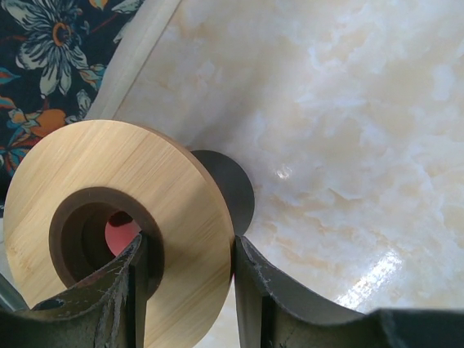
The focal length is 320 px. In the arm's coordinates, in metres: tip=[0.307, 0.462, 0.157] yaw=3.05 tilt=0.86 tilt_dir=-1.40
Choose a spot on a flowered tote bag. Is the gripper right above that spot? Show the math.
Flowered tote bag: pixel (24, 61)
Going straight down, the gripper lands at: (194, 242)
Offset right in the picture ≈ -0.125 m
Offset up in the picture ≈ 0.104 m
Picture right, in the arm's axes = (cos(yaw), sin(yaw)) = (cos(3.05), sin(3.05)) = (-0.996, 0.091)
Picture up, in the arm's axes = (-sin(yaw), cos(yaw)) = (-0.091, -0.996)
Move = offset right · picture right + offset up · picture up = -0.125 · (-0.996, 0.091) + 0.104 · (-0.091, -0.996) = (0.115, -0.115) m
Goal = tip + move = (0.307, 0.462) + (0.115, -0.115) = (0.422, 0.347) m
Length of the move = √(0.115² + (-0.115)²) = 0.163 m
Lined up (within 0.02 m)? 0.163 ≥ 0.02, so no
